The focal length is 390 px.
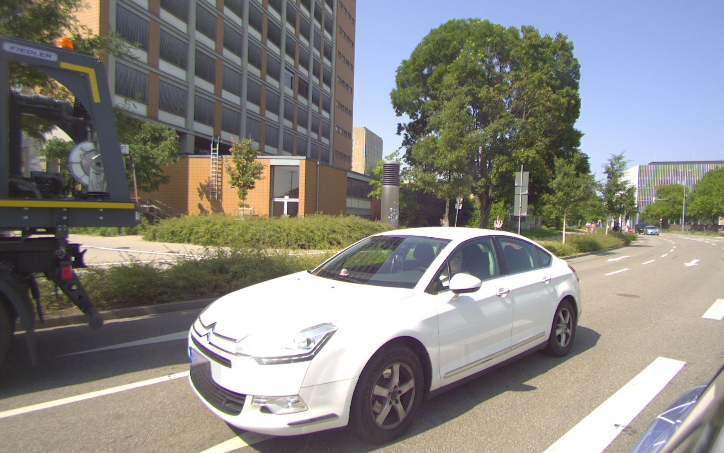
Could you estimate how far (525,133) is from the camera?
98.1 feet

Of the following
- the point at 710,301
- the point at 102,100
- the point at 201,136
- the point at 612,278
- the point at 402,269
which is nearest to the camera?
the point at 102,100

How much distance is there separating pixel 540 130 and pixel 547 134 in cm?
60

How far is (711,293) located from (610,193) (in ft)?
76.3

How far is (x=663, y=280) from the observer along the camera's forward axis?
428 inches

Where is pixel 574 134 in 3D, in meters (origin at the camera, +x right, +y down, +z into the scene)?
(16.67, -6.94, 30.63)

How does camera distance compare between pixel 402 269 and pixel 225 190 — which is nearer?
pixel 402 269

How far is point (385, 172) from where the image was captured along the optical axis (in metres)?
20.2

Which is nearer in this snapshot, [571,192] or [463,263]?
[463,263]

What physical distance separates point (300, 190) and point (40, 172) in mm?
19805

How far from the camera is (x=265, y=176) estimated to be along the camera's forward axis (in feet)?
83.8

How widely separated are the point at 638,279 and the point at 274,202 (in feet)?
67.8

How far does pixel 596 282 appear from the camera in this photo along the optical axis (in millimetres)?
10495

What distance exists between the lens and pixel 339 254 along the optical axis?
4283mm

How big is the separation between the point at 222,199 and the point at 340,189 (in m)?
8.59

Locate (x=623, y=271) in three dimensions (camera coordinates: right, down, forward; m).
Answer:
(8.76, 1.43, 13.11)

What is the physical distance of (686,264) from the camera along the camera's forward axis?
15659 millimetres

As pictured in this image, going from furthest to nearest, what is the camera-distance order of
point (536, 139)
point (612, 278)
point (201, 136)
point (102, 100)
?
point (201, 136) → point (536, 139) → point (612, 278) → point (102, 100)

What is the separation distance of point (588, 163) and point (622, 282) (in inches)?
1041

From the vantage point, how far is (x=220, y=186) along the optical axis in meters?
26.3

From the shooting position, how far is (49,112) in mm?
5236

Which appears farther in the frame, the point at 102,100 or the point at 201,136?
the point at 201,136

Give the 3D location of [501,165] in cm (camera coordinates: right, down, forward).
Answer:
(1058, -448, 2964)
